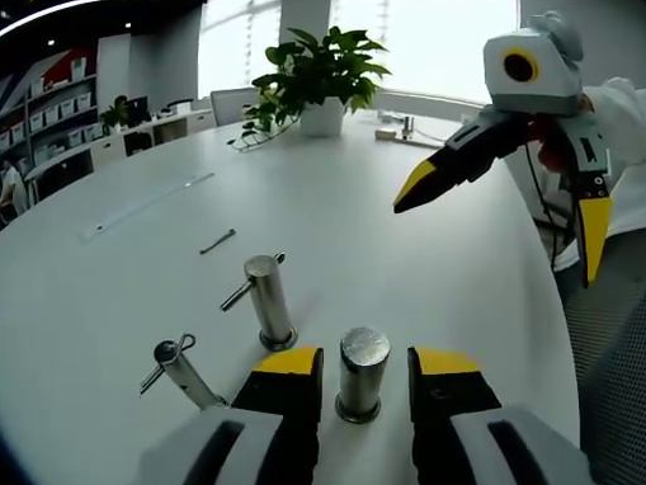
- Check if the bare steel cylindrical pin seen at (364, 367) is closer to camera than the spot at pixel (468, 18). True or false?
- true
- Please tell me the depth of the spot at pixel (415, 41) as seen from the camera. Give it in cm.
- 174.6 cm
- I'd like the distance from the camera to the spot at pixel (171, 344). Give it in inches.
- 3.9 in
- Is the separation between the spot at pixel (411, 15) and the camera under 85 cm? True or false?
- false
